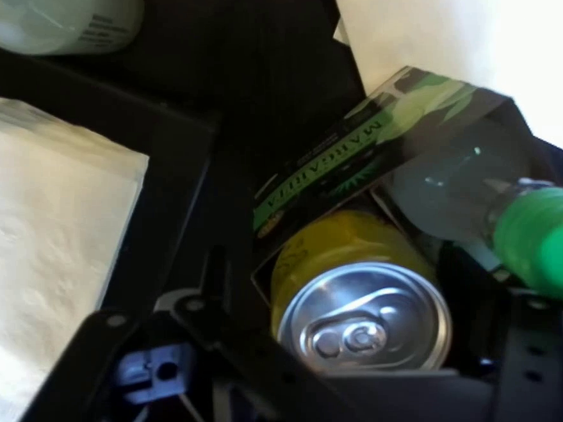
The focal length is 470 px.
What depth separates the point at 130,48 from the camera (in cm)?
25.0

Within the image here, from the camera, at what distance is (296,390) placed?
83mm

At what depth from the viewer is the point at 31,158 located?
0.593ft

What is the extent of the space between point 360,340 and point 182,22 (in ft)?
0.61

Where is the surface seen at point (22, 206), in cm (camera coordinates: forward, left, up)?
(18.6, 10.6, 0.2)

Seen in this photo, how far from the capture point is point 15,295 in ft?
0.64

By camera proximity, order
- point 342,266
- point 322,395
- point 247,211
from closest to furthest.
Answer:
point 322,395 → point 342,266 → point 247,211

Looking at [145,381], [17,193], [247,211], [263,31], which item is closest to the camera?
[145,381]

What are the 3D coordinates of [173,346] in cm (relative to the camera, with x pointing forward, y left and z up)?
(11.2, 2.6, -3.3)

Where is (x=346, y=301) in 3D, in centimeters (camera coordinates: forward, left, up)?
(15.0, -2.0, -2.9)

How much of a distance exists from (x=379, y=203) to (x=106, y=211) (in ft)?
0.36

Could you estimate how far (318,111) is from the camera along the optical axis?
0.27 meters

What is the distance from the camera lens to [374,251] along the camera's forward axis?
0.15 meters

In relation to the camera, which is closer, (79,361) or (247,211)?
(79,361)

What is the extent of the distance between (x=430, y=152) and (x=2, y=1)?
0.474 ft

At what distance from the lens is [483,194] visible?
0.18 metres

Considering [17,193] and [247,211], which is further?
[247,211]

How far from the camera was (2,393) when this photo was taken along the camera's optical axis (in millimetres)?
208

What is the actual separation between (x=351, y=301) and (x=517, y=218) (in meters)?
0.05

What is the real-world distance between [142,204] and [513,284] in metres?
0.17

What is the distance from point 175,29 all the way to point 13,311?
0.16 metres

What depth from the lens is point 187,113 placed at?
221mm
